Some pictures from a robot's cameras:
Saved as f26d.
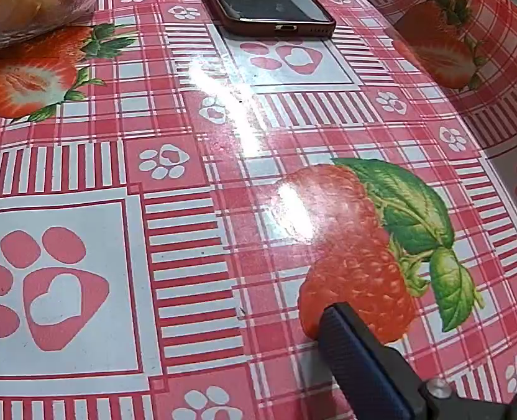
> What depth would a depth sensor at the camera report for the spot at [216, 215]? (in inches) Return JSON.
{"answer_in": 5}
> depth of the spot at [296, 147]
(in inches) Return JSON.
{"answer_in": 6}
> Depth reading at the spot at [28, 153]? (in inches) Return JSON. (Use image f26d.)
{"answer_in": 5}
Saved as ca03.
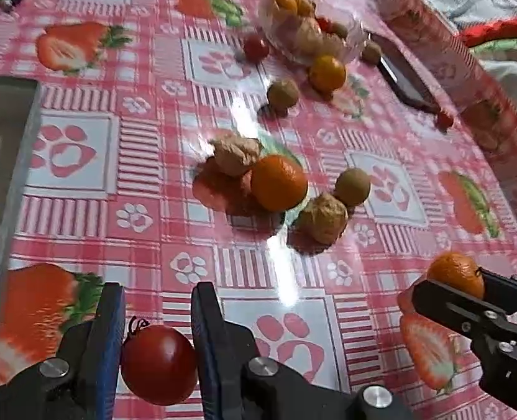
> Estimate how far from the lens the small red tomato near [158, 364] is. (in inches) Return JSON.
{"answer_in": 4}
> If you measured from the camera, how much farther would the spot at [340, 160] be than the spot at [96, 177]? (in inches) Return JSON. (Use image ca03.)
{"answer_in": 4}
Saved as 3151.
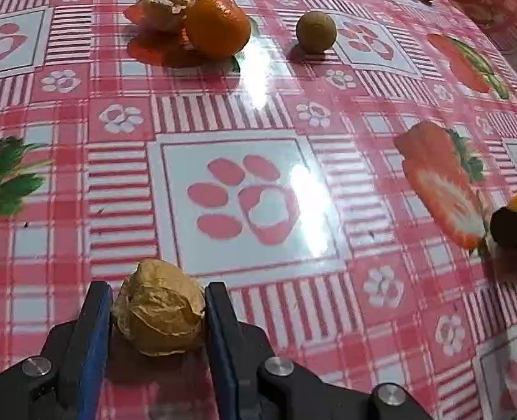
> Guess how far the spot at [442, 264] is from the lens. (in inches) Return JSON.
{"answer_in": 6}
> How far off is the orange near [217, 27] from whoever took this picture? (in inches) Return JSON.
{"answer_in": 7}
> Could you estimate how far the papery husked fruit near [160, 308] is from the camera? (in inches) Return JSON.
{"answer_in": 4}
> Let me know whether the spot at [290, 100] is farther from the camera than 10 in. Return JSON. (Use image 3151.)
{"answer": false}
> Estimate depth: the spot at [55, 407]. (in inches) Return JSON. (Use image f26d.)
{"answer_in": 3}
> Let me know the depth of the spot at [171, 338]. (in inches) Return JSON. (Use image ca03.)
{"answer_in": 4}
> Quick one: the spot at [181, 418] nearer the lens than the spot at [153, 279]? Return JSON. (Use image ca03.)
{"answer": true}
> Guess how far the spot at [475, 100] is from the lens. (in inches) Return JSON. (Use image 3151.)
{"answer_in": 10}
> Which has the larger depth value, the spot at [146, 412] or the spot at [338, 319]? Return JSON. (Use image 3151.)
{"answer": "spot at [338, 319]"}
